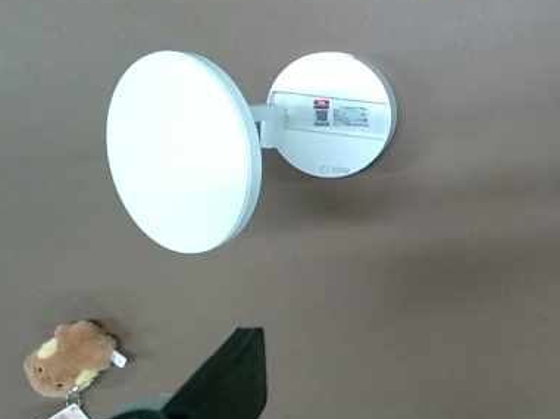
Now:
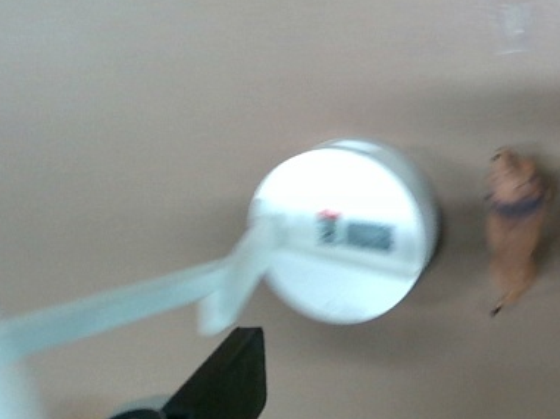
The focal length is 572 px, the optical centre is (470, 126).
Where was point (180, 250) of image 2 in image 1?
hidden
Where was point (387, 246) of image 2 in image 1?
[364, 121]
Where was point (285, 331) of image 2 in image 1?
[282, 208]
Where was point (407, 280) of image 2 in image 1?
[380, 143]
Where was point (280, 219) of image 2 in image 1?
[285, 109]
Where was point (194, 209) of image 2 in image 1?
hidden
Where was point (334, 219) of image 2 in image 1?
[326, 106]
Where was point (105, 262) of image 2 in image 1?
hidden
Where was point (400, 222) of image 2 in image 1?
[374, 101]
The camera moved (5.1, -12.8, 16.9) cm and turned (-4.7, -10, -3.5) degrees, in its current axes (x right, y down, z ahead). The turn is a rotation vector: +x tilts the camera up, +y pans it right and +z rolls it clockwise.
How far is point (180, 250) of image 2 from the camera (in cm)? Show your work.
In image 1: hidden, so can't triangulate
Depth by eye ≈ 43.1 cm
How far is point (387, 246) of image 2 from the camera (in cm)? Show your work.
In image 1: (364, 121)
Lens distortion: small
Corrected for the turn = (364, 121) rotated by (4.7, 10, 3.5) degrees = (467, 71)
Parallax in y = 71 - 246 = -175 px
Pixels from centre = 71 - 126 = -55 px
Depth = (focal length * move down - pixels from centre * move ahead) / parallax = (572 * (-12.8) - (-55) * 16.9) / (-175) = (-7321.6 - (-929.5)) / (-175) = -6392.1 / (-175) = 36.5 cm
